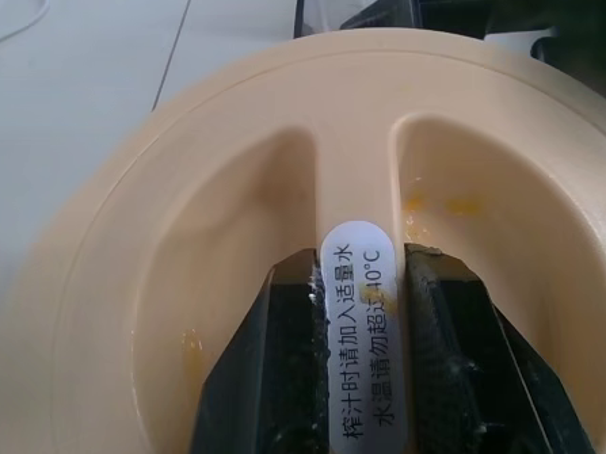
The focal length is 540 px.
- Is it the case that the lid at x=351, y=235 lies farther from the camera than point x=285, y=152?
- No.
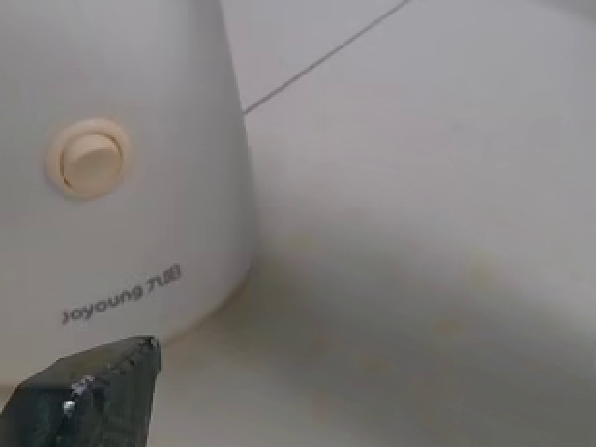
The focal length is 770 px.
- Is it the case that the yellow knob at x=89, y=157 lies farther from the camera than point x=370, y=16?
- No.
